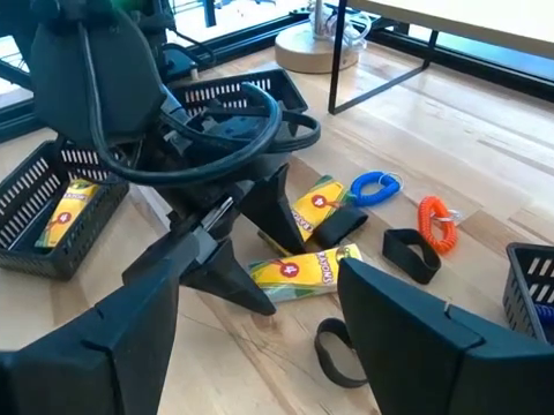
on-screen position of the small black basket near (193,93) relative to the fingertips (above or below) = Above.
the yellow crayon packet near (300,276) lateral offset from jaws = Right 4.5 centimetres.
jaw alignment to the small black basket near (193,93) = Left 6.2 centimetres and up 2.1 centimetres.
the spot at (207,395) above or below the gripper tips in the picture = Below.
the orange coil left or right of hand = Right.
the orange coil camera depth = 35.3 centimetres.
